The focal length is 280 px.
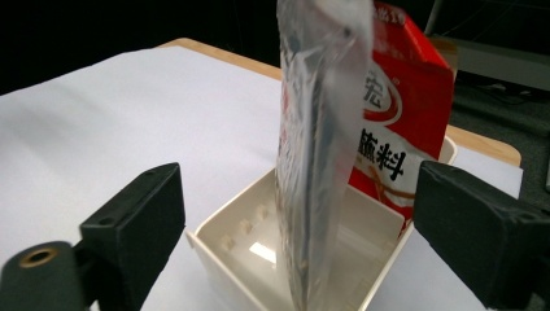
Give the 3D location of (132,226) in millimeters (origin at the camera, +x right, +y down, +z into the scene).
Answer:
(-32, 16, 64)

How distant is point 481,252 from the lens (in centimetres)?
6.7

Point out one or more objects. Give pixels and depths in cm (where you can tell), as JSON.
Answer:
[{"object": "red packet", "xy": [401, 117], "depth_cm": 20.3}, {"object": "bag", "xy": [318, 130]}]

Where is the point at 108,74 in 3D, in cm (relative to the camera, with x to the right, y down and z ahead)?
(-34.3, -16.8, 57.8)

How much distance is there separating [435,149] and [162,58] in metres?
0.608

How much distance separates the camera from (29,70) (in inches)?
39.77

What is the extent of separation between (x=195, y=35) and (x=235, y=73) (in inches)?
44.13

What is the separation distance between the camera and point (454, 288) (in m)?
0.263

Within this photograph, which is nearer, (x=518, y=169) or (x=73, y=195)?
(x=73, y=195)

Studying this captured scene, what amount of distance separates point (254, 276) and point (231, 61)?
0.516 meters

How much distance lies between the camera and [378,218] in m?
0.269

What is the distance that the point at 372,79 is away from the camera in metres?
0.203

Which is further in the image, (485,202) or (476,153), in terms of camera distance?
(476,153)

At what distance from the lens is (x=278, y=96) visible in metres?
0.508

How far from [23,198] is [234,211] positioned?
0.274 metres

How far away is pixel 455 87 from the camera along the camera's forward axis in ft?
6.067

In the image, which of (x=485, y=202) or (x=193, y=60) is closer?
(x=485, y=202)

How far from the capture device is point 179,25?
4.698 feet
